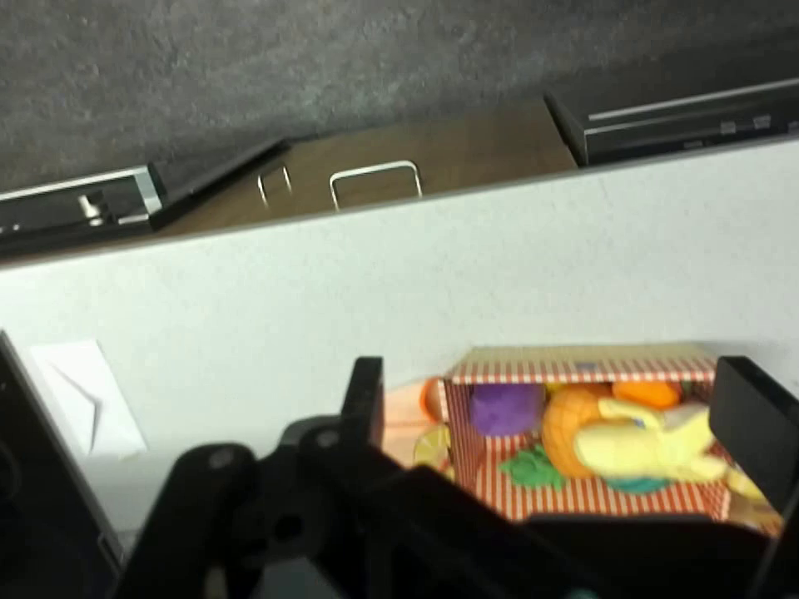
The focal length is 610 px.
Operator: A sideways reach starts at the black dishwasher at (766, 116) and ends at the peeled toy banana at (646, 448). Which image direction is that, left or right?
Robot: left
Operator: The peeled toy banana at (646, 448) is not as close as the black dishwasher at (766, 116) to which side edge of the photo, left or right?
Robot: right
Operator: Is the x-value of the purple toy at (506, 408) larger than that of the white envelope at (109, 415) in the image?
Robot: yes
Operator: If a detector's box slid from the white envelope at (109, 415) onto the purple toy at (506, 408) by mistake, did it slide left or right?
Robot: right
